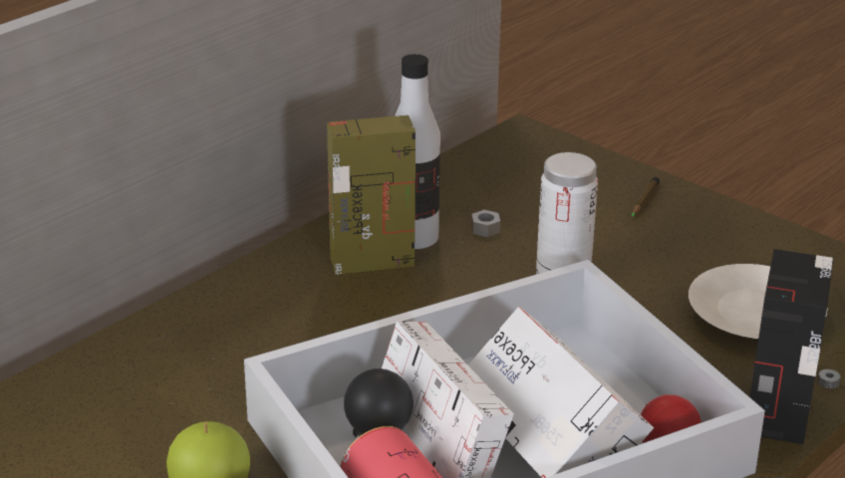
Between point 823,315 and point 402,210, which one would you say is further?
point 402,210

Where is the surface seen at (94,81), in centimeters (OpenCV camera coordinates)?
(-34.2, -16.4, 163.2)

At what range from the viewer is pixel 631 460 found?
4.617 ft

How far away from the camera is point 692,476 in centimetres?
146.1

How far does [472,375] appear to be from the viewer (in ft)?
4.849

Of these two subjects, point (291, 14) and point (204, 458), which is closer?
point (204, 458)

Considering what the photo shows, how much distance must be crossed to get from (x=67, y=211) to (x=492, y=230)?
0.506 m

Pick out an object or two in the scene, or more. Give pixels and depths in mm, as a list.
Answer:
- box (790,342): 1488 mm

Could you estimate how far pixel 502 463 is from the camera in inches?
59.45

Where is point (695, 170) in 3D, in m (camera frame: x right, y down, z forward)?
(0.590, -0.148, 3.395)

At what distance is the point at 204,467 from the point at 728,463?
19.28 inches

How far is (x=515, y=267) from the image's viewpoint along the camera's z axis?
5.966 ft

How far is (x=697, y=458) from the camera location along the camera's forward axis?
1452 millimetres

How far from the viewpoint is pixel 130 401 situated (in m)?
1.593

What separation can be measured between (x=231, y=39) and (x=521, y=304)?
1.459 feet

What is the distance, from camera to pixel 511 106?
365.5cm

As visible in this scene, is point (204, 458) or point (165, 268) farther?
point (165, 268)

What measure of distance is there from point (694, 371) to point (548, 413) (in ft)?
0.573
